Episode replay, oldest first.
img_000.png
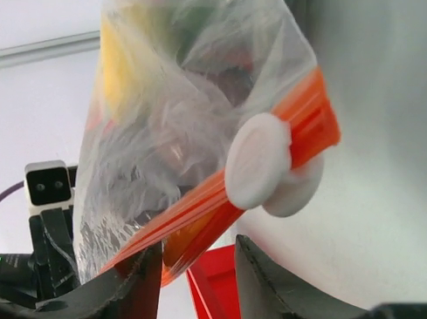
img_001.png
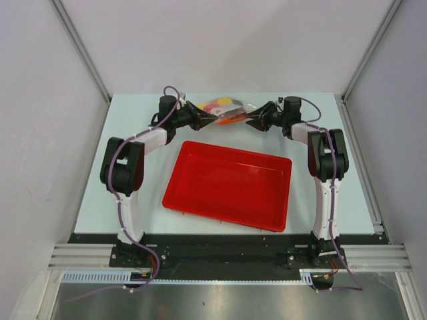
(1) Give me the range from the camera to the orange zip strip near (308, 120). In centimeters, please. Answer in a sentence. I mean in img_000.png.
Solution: The camera sees the orange zip strip near (308, 120) at a depth of 8.6 cm.
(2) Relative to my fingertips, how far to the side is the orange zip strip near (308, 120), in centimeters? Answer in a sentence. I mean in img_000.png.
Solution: The lateral shift required before the jaws line up with the orange zip strip near (308, 120) is 2.8 cm to the right.
